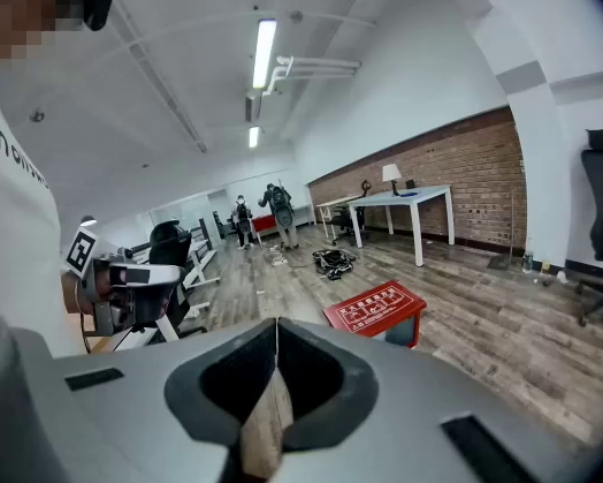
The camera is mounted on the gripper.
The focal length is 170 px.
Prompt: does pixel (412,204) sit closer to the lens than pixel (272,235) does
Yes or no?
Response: yes

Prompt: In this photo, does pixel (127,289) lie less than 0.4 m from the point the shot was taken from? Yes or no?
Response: yes

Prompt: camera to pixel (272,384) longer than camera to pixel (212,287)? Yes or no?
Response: no

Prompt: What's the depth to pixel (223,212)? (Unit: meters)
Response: 5.60

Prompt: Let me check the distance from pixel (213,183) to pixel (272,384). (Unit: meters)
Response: 5.69

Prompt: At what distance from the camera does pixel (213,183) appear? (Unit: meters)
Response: 5.07

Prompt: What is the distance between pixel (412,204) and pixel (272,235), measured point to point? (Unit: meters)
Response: 4.63

